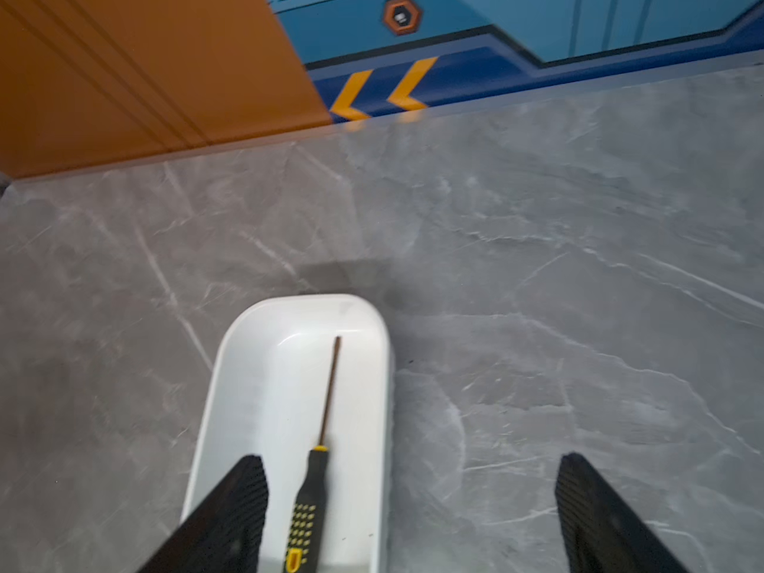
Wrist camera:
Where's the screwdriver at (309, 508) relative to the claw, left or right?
I'm going with left.
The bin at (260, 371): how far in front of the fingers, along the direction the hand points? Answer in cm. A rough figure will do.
Still 25 cm.
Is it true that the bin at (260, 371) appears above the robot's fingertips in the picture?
Yes.
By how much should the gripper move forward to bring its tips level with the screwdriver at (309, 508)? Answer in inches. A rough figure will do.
6 in in the pointing direction.
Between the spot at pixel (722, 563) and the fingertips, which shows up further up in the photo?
The fingertips are further up in the photo.
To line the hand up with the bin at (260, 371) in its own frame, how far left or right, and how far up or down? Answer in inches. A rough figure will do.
Shift 7 in to the left and 7 in down.
